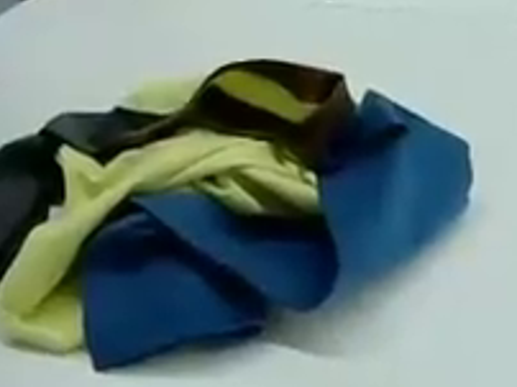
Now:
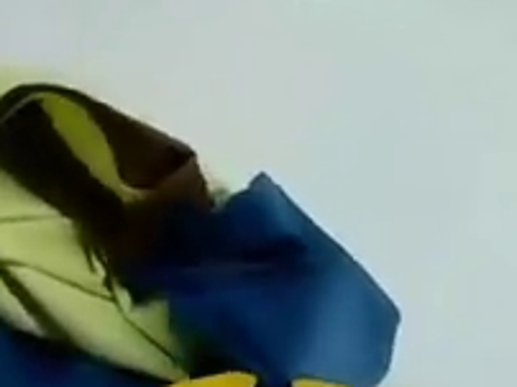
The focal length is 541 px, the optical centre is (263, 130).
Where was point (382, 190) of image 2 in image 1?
[447, 98]
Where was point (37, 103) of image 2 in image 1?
[217, 84]
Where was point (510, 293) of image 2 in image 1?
out of view
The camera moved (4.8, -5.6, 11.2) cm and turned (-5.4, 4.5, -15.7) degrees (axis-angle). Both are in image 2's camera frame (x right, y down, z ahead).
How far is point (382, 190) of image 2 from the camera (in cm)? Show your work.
In image 1: (447, 98)
Lens distortion: too large to triangulate
Depth by eye ≈ 26.6 cm
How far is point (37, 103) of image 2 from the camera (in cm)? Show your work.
In image 1: (217, 84)
Lens distortion: too large to triangulate
Depth by eye ≈ 17.8 cm
